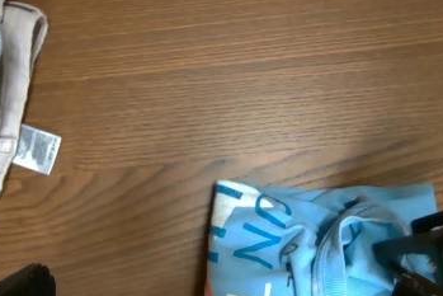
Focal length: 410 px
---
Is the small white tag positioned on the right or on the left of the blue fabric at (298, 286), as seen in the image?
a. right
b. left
b. left
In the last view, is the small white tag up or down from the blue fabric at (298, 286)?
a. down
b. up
b. up
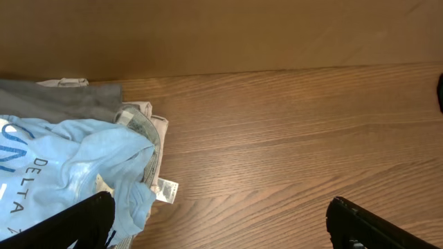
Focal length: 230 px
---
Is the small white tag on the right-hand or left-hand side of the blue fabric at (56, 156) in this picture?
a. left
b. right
b. right
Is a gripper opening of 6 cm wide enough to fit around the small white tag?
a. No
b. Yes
b. Yes
